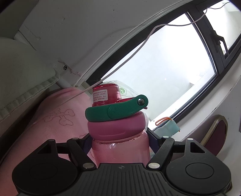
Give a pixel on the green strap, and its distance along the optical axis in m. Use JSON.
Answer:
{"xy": [116, 110], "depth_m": 0.092}

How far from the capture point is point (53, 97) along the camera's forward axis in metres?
0.254

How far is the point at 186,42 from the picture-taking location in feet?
1.451

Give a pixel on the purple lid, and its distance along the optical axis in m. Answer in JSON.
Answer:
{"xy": [116, 126], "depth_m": 0.097}

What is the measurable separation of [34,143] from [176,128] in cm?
39.8

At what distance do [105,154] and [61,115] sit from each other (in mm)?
139

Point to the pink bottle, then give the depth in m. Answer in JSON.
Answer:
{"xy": [120, 149], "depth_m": 0.103}

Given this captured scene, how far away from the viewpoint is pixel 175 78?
524mm

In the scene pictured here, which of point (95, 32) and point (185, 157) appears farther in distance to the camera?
point (95, 32)

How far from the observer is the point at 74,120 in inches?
8.40

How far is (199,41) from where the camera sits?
1.354ft

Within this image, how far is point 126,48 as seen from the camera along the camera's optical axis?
1.215ft

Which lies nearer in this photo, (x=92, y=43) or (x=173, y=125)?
(x=92, y=43)

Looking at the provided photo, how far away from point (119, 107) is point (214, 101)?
0.589 metres

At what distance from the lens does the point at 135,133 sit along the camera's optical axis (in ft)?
0.339

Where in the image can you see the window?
(158, 72)

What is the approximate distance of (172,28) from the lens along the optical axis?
41.9cm

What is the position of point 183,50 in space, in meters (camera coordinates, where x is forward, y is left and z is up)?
(0.458, -0.313, 0.282)

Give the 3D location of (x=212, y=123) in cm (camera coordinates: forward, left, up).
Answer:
(42.1, -45.0, -8.9)

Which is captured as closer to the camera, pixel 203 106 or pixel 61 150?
pixel 61 150

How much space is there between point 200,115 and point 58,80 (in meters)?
0.621
